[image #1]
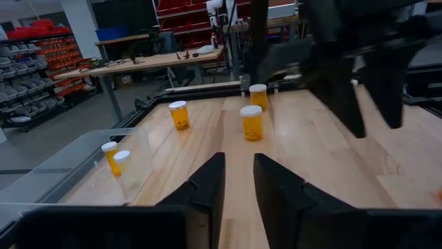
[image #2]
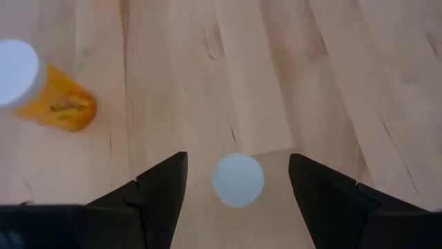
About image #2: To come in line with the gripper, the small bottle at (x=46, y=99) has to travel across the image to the right.
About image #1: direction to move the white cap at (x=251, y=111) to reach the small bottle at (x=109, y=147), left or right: left
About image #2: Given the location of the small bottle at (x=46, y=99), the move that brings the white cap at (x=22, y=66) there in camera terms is 0.5 cm to the right, 1.8 cm down and 1.2 cm forward.
